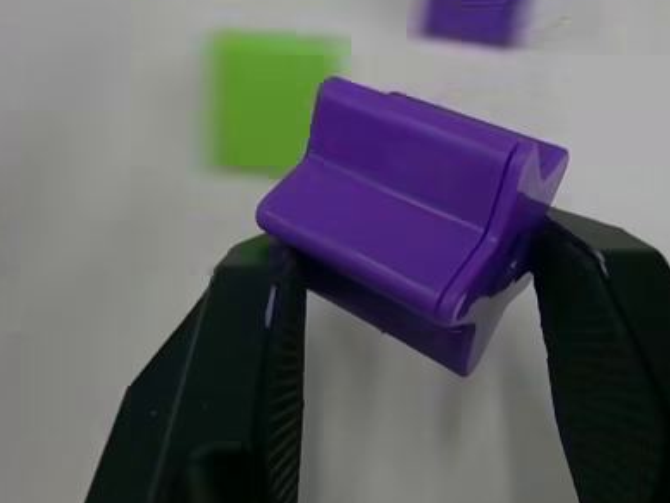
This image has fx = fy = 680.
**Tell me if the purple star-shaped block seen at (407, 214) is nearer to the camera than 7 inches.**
Yes.

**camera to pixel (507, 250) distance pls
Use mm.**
About 85 millimetres.

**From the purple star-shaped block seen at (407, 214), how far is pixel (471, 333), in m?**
About 0.017 metres.

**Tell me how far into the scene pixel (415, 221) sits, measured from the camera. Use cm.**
About 8.4 centimetres.

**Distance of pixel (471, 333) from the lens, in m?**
About 0.087 metres.

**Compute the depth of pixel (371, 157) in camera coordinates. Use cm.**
About 8.9 centimetres.

